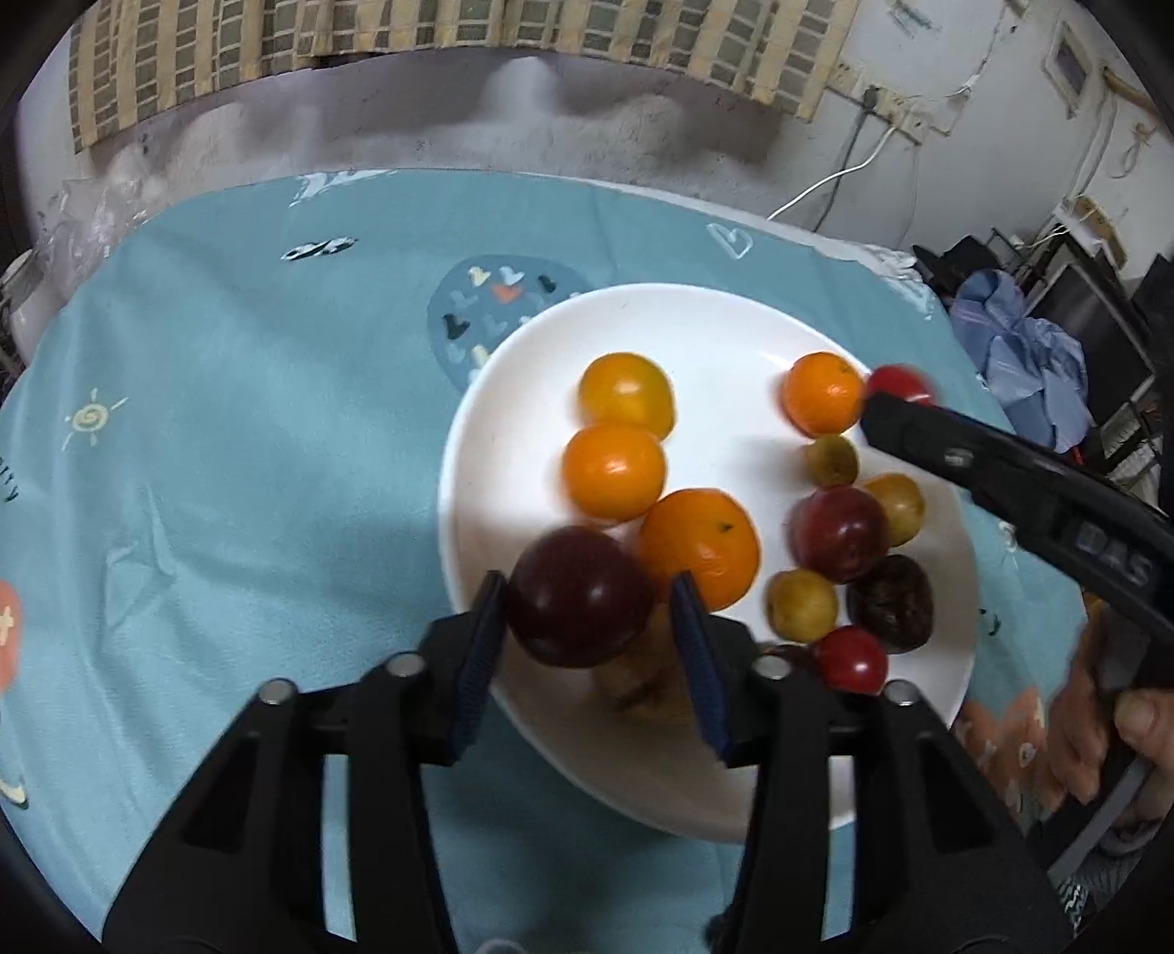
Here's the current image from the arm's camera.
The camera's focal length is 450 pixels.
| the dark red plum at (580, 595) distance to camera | 0.100 m |
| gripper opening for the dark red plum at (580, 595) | 0.035 m |
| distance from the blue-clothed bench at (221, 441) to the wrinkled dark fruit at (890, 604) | 0.296 m |
